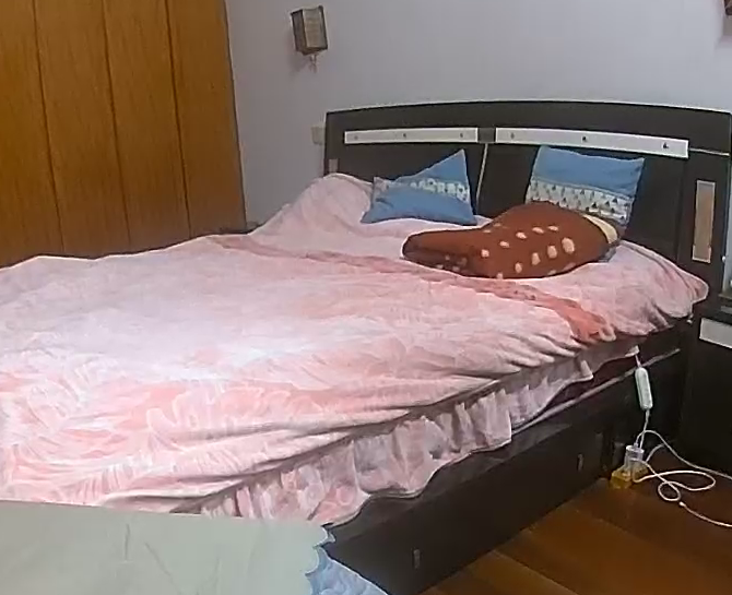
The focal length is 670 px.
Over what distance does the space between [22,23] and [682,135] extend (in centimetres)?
300.6

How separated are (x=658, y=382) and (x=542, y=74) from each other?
4.146 ft

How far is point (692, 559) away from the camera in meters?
1.337

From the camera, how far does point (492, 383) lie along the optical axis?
1302 millimetres

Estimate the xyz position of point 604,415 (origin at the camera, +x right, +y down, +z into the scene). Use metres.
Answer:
(0.612, 0.269, 1.622)

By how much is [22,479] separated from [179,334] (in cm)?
51.1

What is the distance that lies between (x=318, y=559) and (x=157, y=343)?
0.702 meters

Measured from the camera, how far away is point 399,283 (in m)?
1.671

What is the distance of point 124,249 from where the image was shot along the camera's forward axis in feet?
11.682

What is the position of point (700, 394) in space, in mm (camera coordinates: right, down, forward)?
(968, 217, 1755)

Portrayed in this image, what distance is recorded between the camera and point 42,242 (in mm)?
3229

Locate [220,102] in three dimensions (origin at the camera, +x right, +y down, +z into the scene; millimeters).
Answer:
(-815, -1203, 3856)

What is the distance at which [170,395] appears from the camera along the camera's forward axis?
966 mm

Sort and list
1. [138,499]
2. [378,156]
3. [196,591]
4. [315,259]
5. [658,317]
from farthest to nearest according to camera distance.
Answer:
[378,156], [315,259], [658,317], [138,499], [196,591]

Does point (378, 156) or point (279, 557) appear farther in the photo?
point (378, 156)

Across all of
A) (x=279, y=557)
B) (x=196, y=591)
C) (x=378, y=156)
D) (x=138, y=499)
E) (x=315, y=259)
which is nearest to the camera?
(x=196, y=591)

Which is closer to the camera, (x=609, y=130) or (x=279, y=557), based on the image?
(x=279, y=557)

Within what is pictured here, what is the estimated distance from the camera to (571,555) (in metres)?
1.372

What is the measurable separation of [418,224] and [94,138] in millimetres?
1983

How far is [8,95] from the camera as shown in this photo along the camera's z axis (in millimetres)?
2985

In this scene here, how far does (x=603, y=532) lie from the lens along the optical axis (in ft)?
4.772

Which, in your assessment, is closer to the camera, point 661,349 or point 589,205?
point 661,349

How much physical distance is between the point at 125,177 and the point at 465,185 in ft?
6.298
